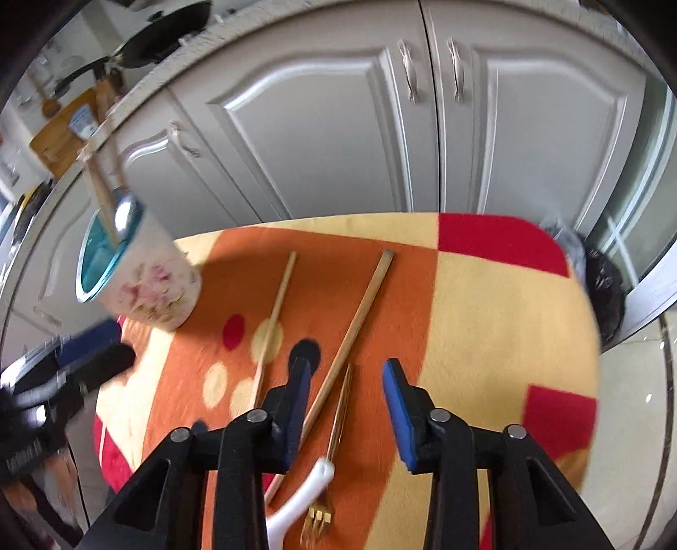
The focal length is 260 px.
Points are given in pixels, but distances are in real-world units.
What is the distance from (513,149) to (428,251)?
34.9 cm

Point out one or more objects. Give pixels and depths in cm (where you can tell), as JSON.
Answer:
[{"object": "black bag", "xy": [601, 279]}, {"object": "gold fork", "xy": [337, 440], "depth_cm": 16.3}, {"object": "white utensil", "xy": [305, 495], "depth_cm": 14.2}, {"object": "darker chopstick", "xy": [360, 322], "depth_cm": 19.8}, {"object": "pale chopstick", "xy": [283, 290], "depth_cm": 23.1}, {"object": "cup", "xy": [148, 284], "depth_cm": 19.5}]

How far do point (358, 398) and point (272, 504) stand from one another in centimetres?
11.2

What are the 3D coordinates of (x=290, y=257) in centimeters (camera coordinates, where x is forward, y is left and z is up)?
(24.5, 4.8, 4.1)

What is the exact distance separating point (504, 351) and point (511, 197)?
0.445 m

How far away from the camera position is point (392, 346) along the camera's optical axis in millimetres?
185

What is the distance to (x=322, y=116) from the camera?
1.175 feet

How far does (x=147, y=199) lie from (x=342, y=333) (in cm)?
75.2

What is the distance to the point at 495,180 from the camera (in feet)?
1.339

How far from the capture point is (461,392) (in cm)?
15.6

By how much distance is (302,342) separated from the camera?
206 mm

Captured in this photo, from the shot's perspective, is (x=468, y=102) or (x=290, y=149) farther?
(x=290, y=149)

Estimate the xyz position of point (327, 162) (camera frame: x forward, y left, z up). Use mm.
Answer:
(452, 26, 265)

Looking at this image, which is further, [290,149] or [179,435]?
[290,149]

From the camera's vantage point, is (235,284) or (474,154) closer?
(235,284)

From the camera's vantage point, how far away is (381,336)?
19.1 centimetres

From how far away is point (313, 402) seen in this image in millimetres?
180

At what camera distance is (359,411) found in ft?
0.559
